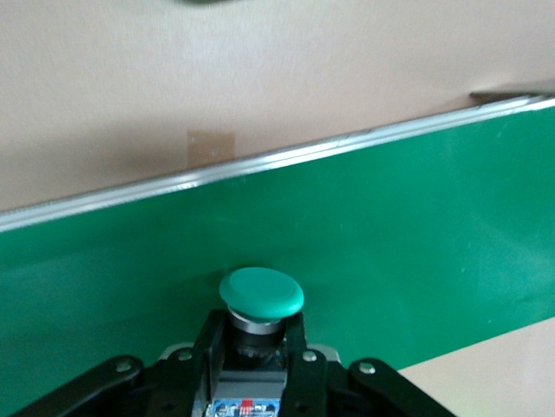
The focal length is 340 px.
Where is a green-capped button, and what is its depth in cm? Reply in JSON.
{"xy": [263, 294], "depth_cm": 14.9}
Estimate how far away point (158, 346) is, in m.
0.172
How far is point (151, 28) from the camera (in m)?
0.185
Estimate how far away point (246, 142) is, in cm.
21.7
